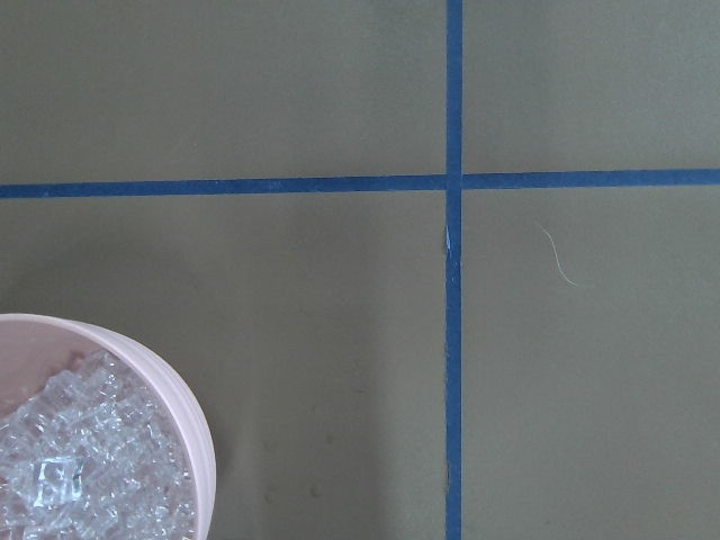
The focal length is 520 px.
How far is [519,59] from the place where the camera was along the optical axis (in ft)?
1.117

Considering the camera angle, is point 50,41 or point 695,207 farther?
point 50,41

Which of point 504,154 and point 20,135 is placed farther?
point 20,135

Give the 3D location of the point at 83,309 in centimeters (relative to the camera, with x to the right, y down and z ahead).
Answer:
(-19.9, 3.0, 37.2)

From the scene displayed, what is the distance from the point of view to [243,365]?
1.180ft

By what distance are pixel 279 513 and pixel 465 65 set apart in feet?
1.074

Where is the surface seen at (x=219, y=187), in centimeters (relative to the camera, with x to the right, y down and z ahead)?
(-9.8, -5.6, 36.2)

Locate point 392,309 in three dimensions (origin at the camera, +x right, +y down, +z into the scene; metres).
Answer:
(0.021, 0.028, 0.349)

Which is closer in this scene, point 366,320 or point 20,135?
point 366,320

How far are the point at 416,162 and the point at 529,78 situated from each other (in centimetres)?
9.1

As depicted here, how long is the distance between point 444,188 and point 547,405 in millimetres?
157

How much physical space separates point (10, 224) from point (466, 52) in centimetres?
34.5

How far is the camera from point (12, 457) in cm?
32.4

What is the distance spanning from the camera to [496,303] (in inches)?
13.47

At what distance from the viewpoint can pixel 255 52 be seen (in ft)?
1.177

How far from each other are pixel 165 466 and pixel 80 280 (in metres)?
0.148

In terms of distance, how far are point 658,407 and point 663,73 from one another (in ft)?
0.701

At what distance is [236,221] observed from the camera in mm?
360

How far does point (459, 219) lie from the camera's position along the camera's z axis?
0.345 m

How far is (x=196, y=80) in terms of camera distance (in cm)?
36.3

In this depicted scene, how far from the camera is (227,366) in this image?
0.361 meters
